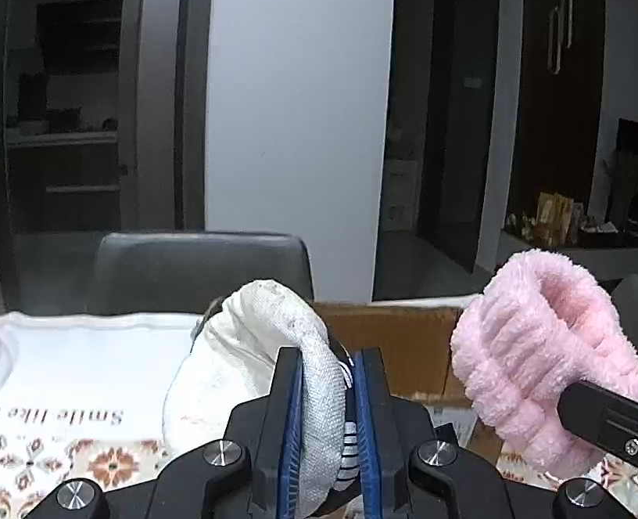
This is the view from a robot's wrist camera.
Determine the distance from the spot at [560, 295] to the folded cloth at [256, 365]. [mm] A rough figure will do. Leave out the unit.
122
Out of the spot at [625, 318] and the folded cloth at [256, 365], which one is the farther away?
spot at [625, 318]
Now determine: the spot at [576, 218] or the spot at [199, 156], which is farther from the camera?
spot at [576, 218]
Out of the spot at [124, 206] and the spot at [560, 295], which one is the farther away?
spot at [124, 206]
